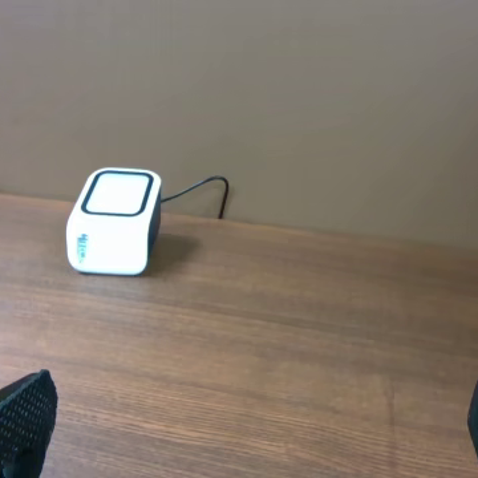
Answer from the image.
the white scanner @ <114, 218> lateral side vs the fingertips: Left
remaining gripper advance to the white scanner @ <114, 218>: 36.3 cm
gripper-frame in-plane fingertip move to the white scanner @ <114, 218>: Left: 16.4 cm, down: 10.4 cm
